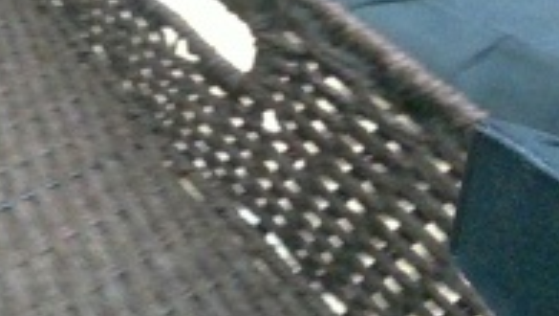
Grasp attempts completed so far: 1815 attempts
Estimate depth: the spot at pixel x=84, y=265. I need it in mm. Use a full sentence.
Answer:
Seen from the camera, the spot at pixel x=84, y=265 lies at a depth of 254 millimetres.
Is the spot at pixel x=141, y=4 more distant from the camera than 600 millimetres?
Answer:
no
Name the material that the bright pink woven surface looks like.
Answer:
The woven surface is dark brown-grey, not pink; it looks like wicker or rattan.
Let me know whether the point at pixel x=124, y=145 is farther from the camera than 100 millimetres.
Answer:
yes
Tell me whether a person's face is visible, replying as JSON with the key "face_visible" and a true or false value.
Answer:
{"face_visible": false}
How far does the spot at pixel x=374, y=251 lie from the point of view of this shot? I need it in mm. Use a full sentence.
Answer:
In this image, the depth of the spot at pixel x=374, y=251 is roughly 245 millimetres.
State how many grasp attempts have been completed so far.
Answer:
1815 attempts
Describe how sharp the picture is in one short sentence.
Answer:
The picture is blurry and grainy, with little fine detail.
